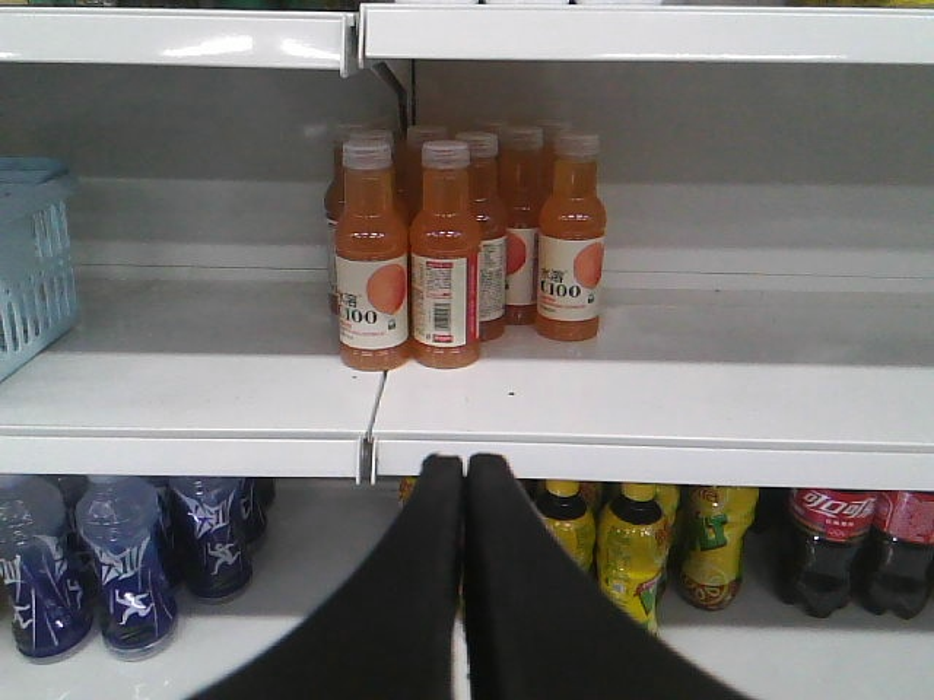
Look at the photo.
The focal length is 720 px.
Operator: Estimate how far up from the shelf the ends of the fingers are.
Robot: 0.225 meters
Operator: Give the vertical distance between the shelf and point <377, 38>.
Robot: 0.282 meters
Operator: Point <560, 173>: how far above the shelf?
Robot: 0.160 meters
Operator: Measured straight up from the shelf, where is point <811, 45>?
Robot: 0.281 meters
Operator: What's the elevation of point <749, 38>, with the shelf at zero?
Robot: 0.285 meters
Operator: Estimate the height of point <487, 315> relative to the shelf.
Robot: 0.028 meters
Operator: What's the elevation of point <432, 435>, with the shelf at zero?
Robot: 0.000 meters
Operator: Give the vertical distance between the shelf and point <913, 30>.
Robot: 0.290 meters
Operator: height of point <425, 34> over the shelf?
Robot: 0.285 meters
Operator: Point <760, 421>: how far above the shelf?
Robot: 0.000 meters
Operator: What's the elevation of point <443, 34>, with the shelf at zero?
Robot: 0.285 meters
